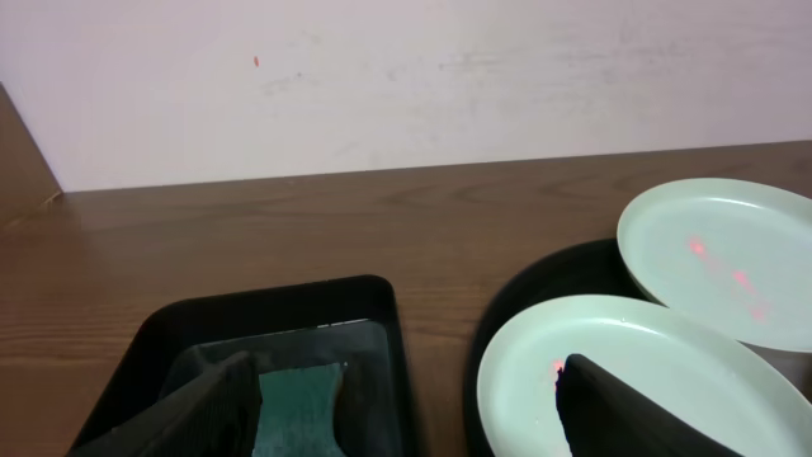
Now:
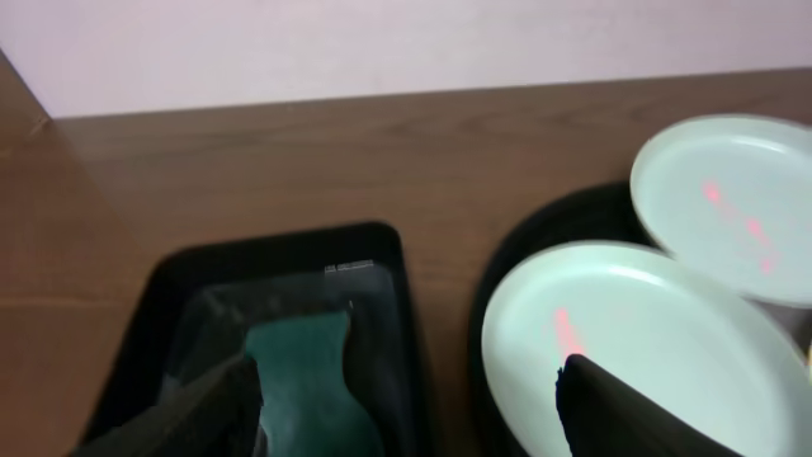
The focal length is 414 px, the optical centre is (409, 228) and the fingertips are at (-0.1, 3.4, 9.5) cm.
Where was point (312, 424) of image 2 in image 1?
out of view
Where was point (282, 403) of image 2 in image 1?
[265, 454]
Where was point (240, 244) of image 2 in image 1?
[233, 298]
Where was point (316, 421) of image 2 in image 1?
out of view
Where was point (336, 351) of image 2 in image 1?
[327, 403]
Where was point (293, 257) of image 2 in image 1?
[286, 312]
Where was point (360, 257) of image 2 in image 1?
[355, 315]
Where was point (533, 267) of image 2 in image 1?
[529, 317]
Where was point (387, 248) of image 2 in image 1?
[380, 303]
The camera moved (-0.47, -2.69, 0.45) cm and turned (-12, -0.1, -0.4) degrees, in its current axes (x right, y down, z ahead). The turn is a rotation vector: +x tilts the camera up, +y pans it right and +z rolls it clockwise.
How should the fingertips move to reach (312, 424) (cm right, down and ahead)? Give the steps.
Match in image 1: out of view, so can't triangulate
Depth by eye ~ 22.9 cm
Right of the camera ~ -5.4 cm
Down from the camera ~ 11.0 cm
Offset = (right, down, depth) - fingertips = (-5.4, 11.0, 22.9) - (-0.1, 3.4, 9.5) = (-5.3, 7.6, 13.4) cm
Between the fingers? no
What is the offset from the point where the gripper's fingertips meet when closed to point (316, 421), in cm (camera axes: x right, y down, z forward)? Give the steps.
Match in image 1: out of view, so can't triangulate
Depth by eye ~ 23.0 cm
Right of the camera = (x - centre x) * depth / focal length = (316 - 409) * 23.0 / 414 = -5.2 cm
Down from the camera = (y - centre y) * depth / focal length = (421 - 228) * 23.0 / 414 = 10.7 cm
Offset = (right, down, depth) - fingertips = (-5.2, 10.7, 23.0) - (-0.1, 3.4, 9.5) = (-5.1, 7.3, 13.5) cm
Between the fingers? no
